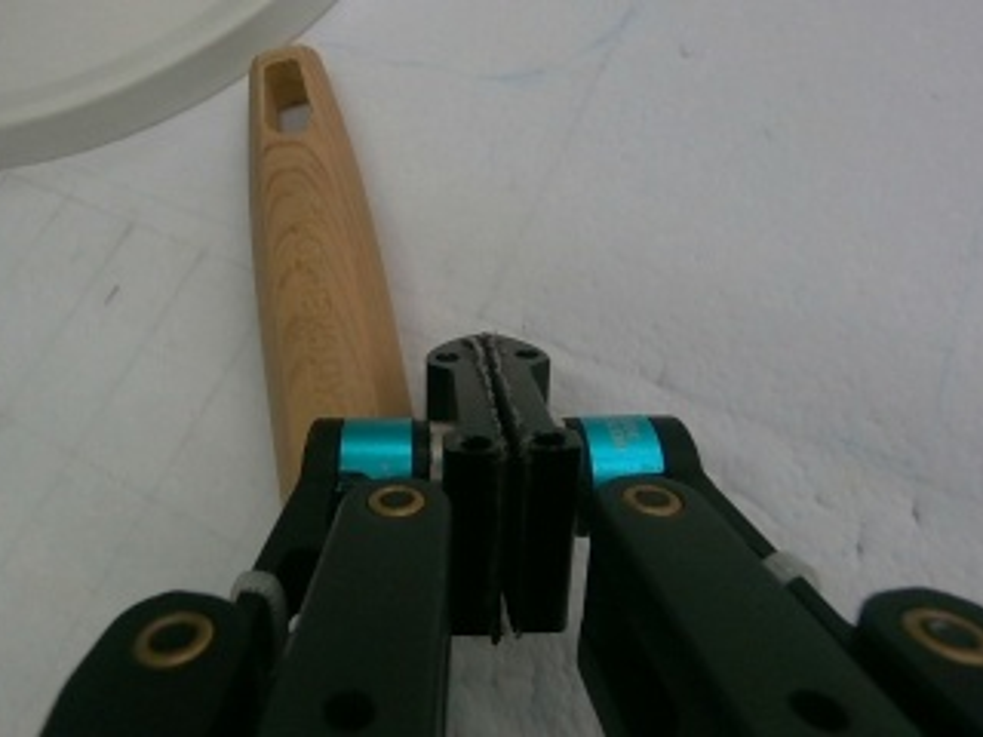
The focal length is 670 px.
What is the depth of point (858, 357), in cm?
11.1
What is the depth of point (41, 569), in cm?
11.9
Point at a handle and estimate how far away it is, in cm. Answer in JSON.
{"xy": [333, 354], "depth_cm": 9.9}
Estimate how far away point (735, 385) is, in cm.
11.2
